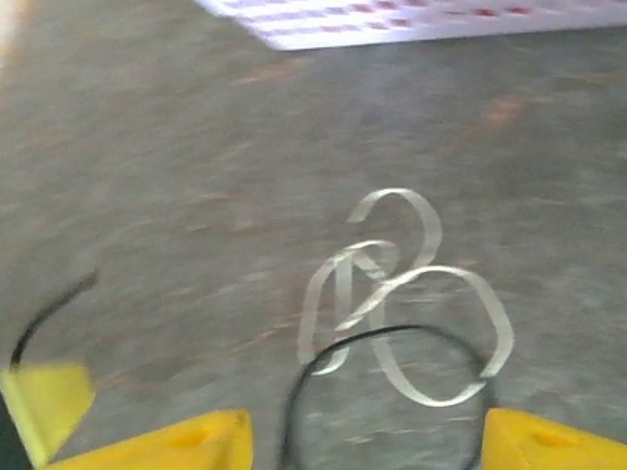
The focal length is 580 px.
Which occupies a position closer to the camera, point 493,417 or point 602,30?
point 493,417

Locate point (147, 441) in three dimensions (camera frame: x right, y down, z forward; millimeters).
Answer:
(-22, 28, 81)

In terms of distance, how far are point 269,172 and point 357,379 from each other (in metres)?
0.135

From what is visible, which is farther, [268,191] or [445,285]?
[268,191]

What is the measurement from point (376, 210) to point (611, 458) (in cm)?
22.1

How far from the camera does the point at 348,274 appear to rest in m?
0.285

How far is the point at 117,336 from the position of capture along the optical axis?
0.379 m

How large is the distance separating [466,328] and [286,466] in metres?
0.109

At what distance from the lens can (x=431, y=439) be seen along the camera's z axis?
0.776ft

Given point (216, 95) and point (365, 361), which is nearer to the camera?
point (365, 361)

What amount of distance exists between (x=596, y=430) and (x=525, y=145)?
0.395ft

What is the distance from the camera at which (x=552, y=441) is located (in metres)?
0.077

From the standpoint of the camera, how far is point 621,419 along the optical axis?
196 mm

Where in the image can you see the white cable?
(398, 281)

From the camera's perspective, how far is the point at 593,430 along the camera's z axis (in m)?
0.201

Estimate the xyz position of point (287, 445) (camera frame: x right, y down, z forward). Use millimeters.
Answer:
(-12, 100, 278)

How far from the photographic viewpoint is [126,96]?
0.460m

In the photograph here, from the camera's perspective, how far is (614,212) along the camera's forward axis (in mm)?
218
